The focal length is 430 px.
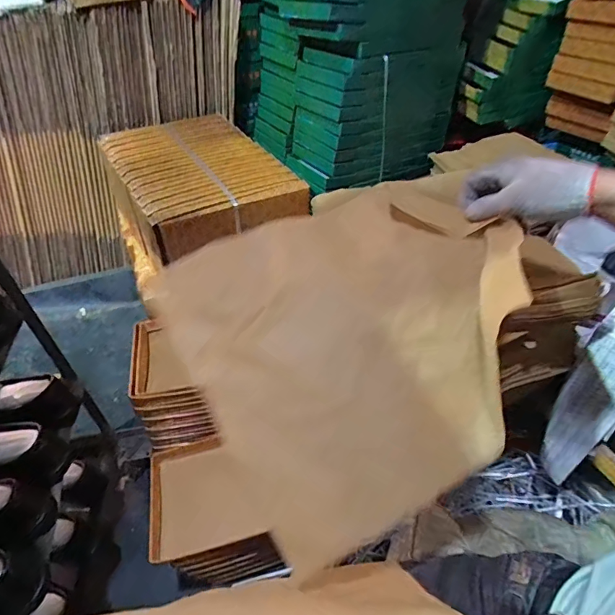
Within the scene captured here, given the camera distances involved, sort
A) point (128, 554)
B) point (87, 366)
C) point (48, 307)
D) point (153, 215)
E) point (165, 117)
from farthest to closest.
point (48, 307) > point (87, 366) > point (165, 117) > point (128, 554) > point (153, 215)

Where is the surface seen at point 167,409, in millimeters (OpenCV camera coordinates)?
(-281, 205, 872)

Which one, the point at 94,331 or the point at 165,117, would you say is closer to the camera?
the point at 165,117

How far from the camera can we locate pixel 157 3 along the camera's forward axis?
113.5 cm

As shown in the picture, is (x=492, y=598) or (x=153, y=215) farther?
(x=153, y=215)

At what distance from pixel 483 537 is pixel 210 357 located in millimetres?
490

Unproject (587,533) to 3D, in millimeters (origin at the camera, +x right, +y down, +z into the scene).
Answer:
(398, 320, 616)

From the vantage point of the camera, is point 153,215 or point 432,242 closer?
point 432,242

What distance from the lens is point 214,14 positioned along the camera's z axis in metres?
1.183

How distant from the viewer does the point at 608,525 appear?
0.618 m

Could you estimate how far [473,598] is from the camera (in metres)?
0.483

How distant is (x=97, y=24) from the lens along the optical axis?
110.5 centimetres

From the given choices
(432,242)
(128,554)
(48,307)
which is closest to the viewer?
(432,242)

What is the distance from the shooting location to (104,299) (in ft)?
5.477

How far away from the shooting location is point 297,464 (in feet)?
1.487

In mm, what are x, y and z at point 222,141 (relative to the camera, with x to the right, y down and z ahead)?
(-226, -443, 1154)

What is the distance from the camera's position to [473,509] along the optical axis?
100.6 centimetres

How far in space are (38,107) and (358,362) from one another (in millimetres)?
1326

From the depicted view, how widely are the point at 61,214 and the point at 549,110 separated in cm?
154.4

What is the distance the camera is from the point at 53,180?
4.593 ft

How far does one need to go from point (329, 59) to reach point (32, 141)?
934 mm

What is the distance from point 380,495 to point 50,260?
1.549 meters

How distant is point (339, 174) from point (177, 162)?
41.4 cm
